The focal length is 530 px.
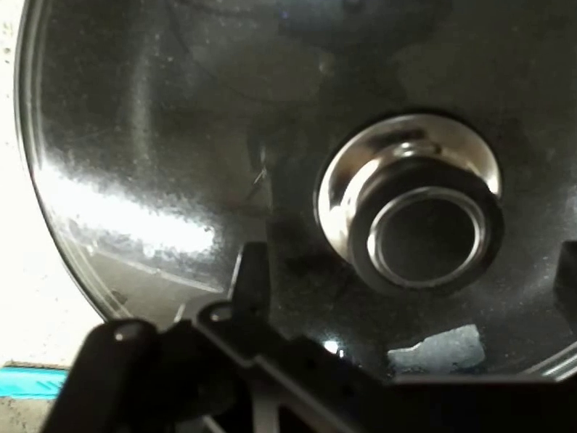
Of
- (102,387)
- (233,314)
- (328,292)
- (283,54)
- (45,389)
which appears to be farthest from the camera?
(45,389)

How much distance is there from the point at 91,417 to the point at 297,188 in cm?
11.0

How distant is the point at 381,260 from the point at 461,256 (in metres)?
0.023

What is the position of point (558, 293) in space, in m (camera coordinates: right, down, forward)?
(0.082, 0.023, 0.158)

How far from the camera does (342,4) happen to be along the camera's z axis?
0.532 feet

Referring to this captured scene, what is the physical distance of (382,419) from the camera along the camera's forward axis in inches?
3.01

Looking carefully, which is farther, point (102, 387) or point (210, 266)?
point (210, 266)

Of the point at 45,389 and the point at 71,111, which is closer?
the point at 71,111

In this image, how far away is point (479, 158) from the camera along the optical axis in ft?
0.527

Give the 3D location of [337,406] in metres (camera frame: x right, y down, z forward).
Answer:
(0.008, 0.029, 0.082)

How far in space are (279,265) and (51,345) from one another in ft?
0.903

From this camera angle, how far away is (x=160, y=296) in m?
0.223

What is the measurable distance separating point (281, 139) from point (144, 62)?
0.051 m

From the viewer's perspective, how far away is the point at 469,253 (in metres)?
0.152

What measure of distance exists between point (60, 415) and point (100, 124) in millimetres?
119

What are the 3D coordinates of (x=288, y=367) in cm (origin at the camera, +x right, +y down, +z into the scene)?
(0.0, 2.6, 9.1)

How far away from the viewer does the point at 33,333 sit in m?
0.396

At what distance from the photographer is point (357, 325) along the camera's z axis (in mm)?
210

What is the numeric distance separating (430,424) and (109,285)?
16.9 centimetres

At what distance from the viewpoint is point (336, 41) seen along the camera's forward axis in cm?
16.6

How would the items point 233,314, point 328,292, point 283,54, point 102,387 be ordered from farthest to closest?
point 328,292
point 283,54
point 233,314
point 102,387

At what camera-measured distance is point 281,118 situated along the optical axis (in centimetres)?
17.6

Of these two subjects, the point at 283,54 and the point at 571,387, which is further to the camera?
the point at 283,54
